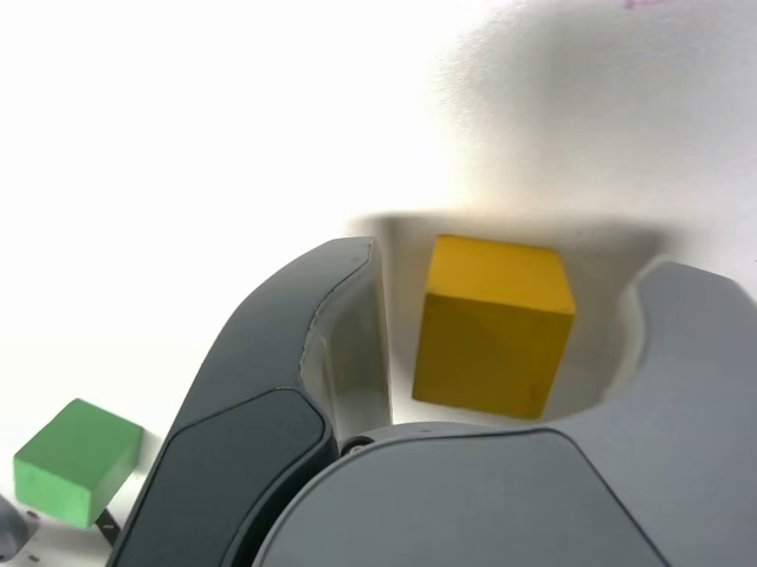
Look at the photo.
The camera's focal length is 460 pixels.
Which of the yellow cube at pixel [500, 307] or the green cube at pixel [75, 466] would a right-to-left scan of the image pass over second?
The green cube.
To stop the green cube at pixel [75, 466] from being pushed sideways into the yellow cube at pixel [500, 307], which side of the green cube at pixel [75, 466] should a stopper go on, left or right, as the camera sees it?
Right.
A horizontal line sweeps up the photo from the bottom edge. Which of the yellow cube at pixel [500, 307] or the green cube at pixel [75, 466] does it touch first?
The green cube.
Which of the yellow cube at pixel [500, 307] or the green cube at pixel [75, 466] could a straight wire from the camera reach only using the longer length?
The green cube.
